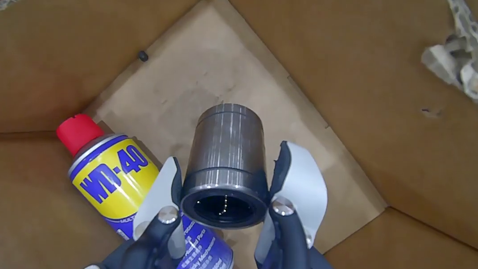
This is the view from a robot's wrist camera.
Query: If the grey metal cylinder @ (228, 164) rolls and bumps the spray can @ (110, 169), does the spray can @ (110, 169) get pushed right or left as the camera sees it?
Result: left
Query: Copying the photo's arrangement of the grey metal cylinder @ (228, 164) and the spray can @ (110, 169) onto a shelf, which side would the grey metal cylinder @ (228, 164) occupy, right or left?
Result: right
